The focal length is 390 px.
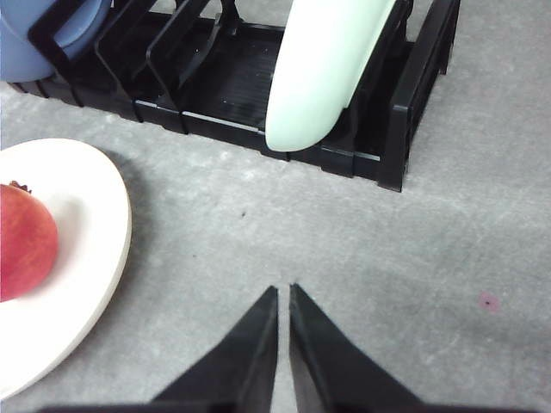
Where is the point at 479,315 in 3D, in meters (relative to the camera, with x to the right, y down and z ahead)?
(0.105, 0.058, 0.208)

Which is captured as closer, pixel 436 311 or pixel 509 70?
pixel 436 311

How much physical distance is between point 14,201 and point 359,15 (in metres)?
0.234

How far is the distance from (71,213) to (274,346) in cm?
26.0

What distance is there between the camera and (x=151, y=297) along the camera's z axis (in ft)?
0.837

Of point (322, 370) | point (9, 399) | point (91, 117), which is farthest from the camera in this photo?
point (91, 117)

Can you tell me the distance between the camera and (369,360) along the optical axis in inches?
3.18

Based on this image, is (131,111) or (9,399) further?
(131,111)

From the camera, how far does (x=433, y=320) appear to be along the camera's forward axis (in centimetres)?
21.2

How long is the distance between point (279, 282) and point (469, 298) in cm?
10.7

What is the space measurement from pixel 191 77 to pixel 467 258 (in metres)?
0.235

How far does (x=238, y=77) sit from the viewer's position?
33.0cm

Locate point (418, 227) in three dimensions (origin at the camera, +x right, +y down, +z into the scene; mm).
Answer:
(83, 13, 238)

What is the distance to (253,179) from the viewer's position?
282mm

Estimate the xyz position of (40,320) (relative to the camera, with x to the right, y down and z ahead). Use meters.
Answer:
(-0.161, 0.076, 0.259)

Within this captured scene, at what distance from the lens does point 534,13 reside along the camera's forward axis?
297mm

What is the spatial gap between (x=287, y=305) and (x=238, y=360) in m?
0.156

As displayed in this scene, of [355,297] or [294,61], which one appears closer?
[294,61]

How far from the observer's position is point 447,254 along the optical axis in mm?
226

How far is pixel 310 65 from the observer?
5.80 inches

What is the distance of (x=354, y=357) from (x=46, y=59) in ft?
1.154

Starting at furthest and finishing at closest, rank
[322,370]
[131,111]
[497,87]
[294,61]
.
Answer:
[131,111] → [497,87] → [294,61] → [322,370]

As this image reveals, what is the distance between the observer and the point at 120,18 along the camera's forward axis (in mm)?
281
